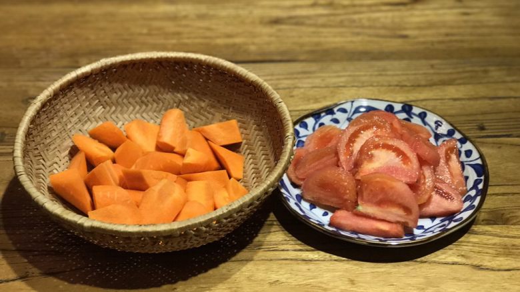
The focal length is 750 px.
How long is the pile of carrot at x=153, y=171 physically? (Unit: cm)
17.6 cm
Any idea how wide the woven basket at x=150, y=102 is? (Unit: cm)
26.5 cm
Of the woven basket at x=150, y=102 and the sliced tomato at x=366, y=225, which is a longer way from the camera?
The woven basket
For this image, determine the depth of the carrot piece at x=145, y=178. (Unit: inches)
26.1 in
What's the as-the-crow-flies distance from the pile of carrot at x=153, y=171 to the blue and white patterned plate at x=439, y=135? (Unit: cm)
28.8 cm
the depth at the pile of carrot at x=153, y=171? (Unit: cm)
67.1 cm
